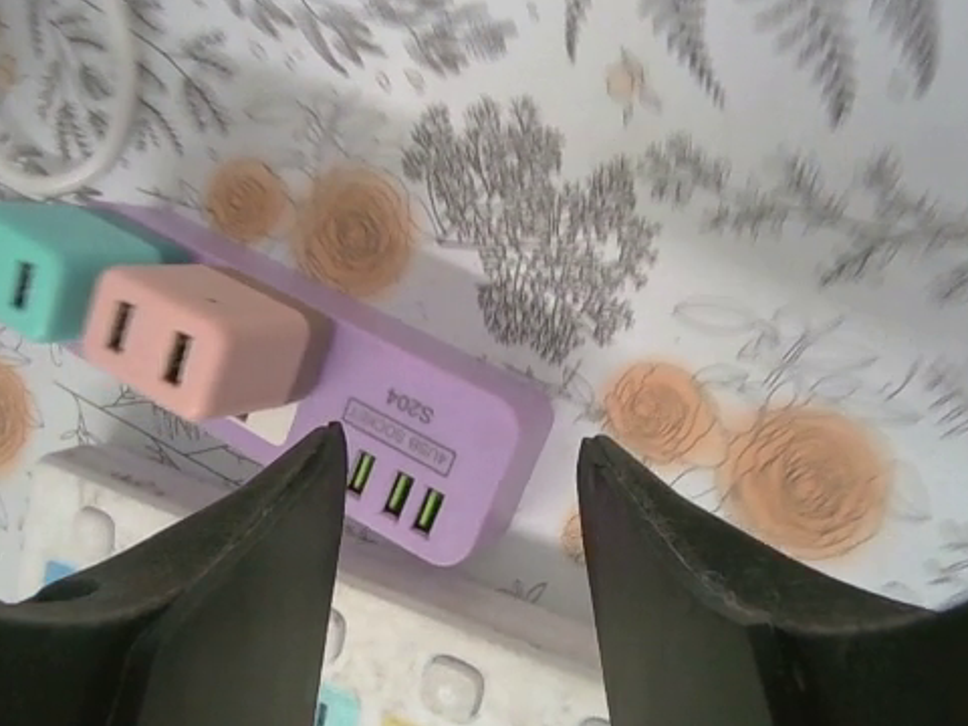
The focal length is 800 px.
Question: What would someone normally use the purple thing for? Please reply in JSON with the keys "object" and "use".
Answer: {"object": "purple power strip", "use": "powering or charging electrical devices"}

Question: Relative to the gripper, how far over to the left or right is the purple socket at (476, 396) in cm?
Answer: 0.3 to the right

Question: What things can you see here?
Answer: I can see a purple power strip, a pink block and a teal block on top of it, a white cable, a white object along the bottom, a plant-patterned surface and two dark gripper fingers.

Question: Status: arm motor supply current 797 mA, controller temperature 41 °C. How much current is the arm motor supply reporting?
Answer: The arm motor supply is reporting a current of 797 mA.

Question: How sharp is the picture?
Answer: Rather soft and blurry, especially towards the edges.

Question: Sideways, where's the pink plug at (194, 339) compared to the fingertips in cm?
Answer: 6.0 to the left

